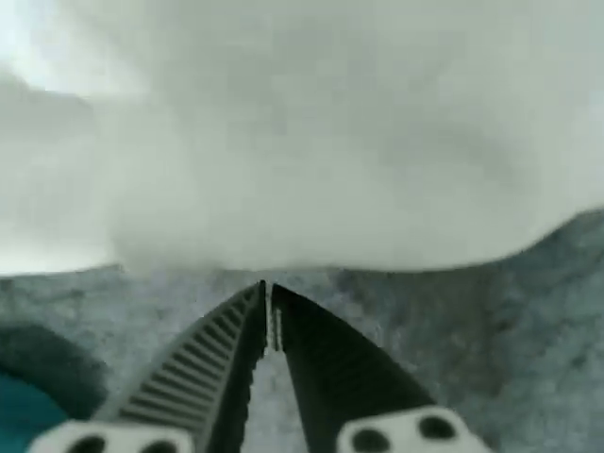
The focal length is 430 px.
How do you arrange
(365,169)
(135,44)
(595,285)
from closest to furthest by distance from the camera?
(135,44), (365,169), (595,285)

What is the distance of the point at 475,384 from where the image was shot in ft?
0.62

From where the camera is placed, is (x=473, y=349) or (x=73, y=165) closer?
(x=73, y=165)

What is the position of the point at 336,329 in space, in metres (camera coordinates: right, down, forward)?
(0.009, 0.026, 0.109)

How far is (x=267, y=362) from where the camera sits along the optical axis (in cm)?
17.3

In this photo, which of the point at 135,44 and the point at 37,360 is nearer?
the point at 135,44

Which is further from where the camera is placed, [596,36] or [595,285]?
[595,285]

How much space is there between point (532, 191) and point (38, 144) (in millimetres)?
150

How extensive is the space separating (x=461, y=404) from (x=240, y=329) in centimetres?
13.8

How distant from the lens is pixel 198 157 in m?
0.13

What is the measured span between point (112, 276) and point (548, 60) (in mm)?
148

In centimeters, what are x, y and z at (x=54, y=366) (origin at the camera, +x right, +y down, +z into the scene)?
(-9.7, 5.4, 16.8)

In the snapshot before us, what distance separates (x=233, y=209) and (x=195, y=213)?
12 mm

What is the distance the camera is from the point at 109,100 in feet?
0.39

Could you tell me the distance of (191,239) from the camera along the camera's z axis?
0.14m

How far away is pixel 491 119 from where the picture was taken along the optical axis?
12.4cm

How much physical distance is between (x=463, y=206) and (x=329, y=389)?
3.13 inches

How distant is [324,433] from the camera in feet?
0.27

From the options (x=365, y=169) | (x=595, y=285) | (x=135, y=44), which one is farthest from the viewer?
(x=595, y=285)

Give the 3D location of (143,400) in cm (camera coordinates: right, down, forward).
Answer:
(-3.0, 3.3, 8.3)

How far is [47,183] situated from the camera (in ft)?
0.42

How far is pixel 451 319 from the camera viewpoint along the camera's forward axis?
6.55 inches

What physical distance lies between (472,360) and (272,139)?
0.13 meters
